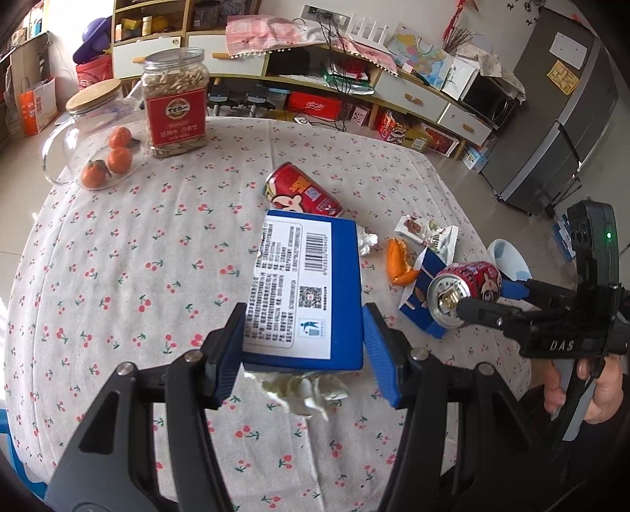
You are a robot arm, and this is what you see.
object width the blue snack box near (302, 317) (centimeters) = 5.4
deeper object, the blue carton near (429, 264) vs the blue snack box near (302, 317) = blue carton
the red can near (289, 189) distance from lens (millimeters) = 248
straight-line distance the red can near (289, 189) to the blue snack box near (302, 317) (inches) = 6.6
